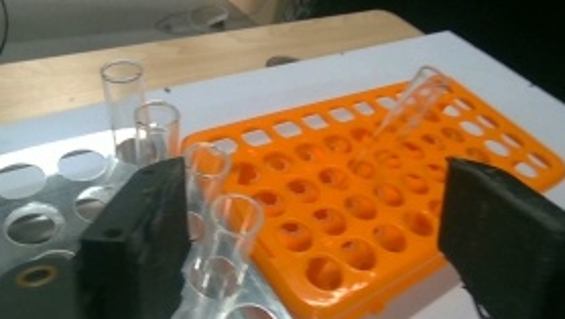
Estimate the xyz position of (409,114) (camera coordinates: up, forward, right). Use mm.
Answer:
(30, 308, 87)

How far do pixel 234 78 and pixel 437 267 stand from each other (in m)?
0.227

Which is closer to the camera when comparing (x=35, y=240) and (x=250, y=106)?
(x=35, y=240)

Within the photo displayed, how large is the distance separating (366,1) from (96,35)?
0.992 m

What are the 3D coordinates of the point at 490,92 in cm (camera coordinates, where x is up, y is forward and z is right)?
(7.1, 47.8, 22.1)

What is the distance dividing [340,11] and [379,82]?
1.102 m

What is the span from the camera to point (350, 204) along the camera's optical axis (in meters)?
0.237

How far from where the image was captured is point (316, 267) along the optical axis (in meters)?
0.200

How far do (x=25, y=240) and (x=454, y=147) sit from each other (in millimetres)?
252

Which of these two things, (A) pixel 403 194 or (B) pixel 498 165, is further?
(B) pixel 498 165

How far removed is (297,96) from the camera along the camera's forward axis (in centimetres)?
38.7

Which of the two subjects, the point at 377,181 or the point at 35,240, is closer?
the point at 35,240

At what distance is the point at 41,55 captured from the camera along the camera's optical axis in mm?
1486

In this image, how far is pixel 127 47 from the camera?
42.1 centimetres

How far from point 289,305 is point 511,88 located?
16.64 inches

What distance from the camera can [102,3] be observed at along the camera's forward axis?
185.7cm

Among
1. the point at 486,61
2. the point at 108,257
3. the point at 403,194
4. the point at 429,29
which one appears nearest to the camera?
the point at 108,257

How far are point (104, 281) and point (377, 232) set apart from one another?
0.177 m

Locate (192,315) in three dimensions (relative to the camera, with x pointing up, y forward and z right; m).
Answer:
(-0.050, 0.138, -0.029)

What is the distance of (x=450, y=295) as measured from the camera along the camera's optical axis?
26.5 centimetres

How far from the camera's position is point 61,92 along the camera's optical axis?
35.1 cm

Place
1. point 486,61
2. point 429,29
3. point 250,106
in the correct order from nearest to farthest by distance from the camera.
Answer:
point 250,106 < point 486,61 < point 429,29

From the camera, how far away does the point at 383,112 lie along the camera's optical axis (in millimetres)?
307
